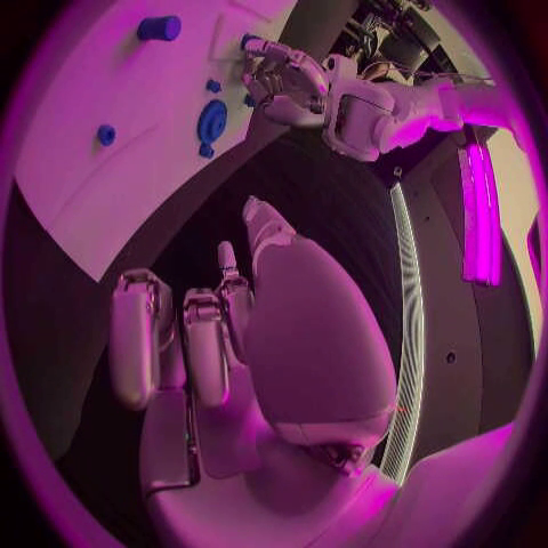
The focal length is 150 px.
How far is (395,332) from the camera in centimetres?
103.6

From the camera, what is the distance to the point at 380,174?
2061 millimetres

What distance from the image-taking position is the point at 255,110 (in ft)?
0.956

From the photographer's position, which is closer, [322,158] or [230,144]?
[230,144]

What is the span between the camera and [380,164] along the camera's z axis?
2.155m

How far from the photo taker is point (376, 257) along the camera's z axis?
1201mm

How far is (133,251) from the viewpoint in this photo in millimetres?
193

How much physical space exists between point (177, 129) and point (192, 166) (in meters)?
0.081

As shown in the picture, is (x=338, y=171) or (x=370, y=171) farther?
(x=370, y=171)

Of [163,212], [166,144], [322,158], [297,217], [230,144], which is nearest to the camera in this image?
[166,144]

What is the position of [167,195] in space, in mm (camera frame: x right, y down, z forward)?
(-173, -104, 209)

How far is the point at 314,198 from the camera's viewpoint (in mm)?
1145

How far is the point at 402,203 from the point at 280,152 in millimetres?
1965

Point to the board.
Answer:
(81, 193)

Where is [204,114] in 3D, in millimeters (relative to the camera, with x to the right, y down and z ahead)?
(-97, -186, 166)

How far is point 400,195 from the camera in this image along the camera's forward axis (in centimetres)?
181.3

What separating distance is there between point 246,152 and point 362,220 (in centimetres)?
130.5

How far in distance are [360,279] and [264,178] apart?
0.930 meters
